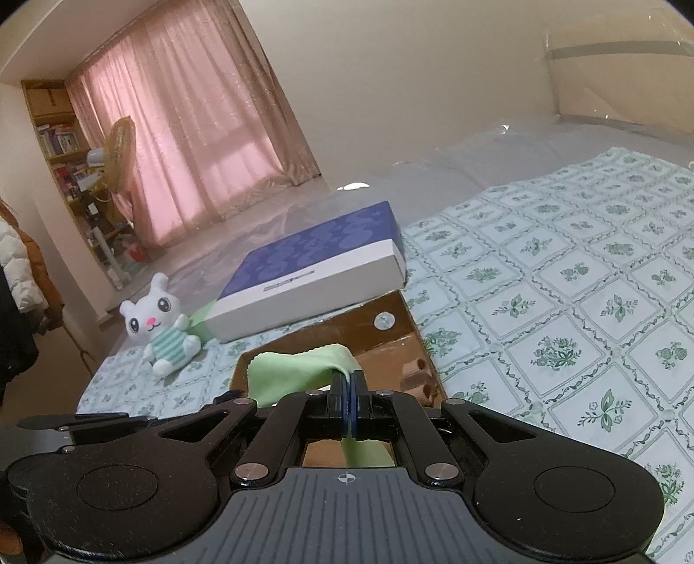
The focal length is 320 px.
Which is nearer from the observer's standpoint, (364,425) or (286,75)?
(364,425)

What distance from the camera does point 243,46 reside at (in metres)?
1.456

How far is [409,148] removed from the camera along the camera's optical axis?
1222 millimetres

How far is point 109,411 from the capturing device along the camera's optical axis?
1.741ft

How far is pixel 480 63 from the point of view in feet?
3.432

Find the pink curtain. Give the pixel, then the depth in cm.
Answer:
(204, 143), 177.1 cm

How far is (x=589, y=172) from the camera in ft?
1.794

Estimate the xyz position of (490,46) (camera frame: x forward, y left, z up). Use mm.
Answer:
(1001, -640, 1114)

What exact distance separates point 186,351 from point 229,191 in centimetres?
165.4

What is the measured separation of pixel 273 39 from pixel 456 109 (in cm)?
81.2

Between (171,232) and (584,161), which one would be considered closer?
(584,161)

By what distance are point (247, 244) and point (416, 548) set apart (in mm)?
1105

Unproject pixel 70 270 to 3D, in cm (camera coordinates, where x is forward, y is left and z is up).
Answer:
(130.0, 151.1, 16.0)

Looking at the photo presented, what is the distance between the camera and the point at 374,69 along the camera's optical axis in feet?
3.467

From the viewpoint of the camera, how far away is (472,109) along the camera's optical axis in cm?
114.9

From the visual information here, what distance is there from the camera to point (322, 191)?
1.400m

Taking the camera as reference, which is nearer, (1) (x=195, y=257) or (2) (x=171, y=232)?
(1) (x=195, y=257)

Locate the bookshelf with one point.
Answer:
[65,143]

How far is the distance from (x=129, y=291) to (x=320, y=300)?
1.516 m
